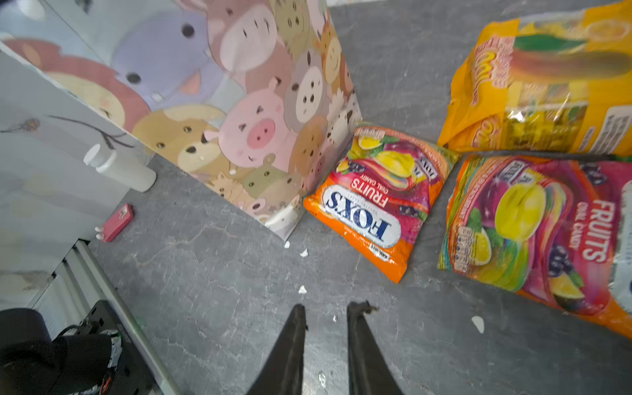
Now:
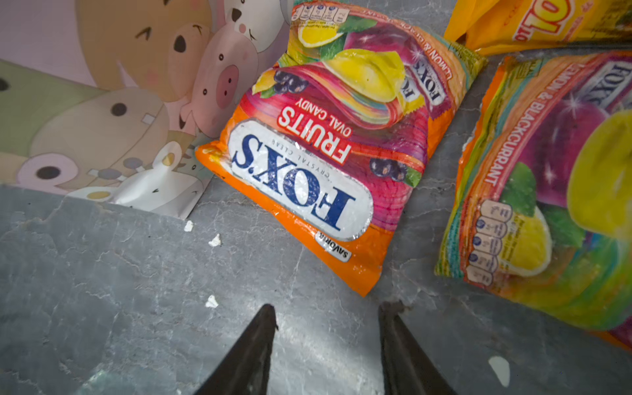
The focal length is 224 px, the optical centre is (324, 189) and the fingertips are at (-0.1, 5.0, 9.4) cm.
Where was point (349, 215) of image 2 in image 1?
[388, 233]
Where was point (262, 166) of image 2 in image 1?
[342, 207]
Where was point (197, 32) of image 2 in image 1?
[316, 146]
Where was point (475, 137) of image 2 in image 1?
[454, 194]
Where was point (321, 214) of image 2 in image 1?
[373, 232]
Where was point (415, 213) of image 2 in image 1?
[425, 236]
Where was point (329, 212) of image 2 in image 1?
[377, 231]
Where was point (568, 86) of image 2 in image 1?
[495, 171]
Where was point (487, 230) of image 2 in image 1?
[462, 242]
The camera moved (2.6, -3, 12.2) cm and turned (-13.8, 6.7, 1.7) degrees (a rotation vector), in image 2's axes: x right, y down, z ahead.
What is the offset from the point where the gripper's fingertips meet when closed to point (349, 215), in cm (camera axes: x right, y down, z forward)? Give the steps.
In image 1: (388, 233)
Lens distortion: small, but non-square pixels can throw off triangulation
Depth by eye ~ 12.2 cm
Right of the camera = (x - centre x) * depth / focal length = (349 - 324) * 12.2 / 224 = 1.4 cm
Down from the camera = (y - centre y) * depth / focal length = (215 - 189) * 12.2 / 224 = 1.4 cm
From the fingertips = (right, down, depth) - fingertips = (1.4, 1.4, 12.2) - (-0.1, 5.0, 9.4) = (1.5, -3.6, 2.8) cm
Between the fingers? no
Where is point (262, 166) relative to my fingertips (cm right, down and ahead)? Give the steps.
In image 1: (342, 207)
Lens distortion: small
Corrected for the turn = (342, 207) rotated by (13.8, -6.7, -1.7) degrees = (315, 153)
Disparity in x = 315 - 262 = 53 px
Pixels from centre = 315 - 324 = -9 px
Depth = (focal length * move right - pixels from centre * move ahead) / disparity = (224 * 2.6 - (-9) * 12.2) / 53 = (582.4 - (-109.8)) / 53 = 692.2 / 53 = 13.1 cm
Right of the camera = (x - centre x) * depth / focal length = (262 - 324) * 13.1 / 224 = -3.6 cm
Down from the camera = (y - centre y) * depth / focal length = (166 - 189) * 13.1 / 224 = -1.3 cm
From the fingertips = (right, down, depth) - fingertips = (-3.6, -1.3, 13.1) - (-0.1, 5.0, 9.4) = (-3.5, -6.3, 3.7) cm
Between the fingers? no
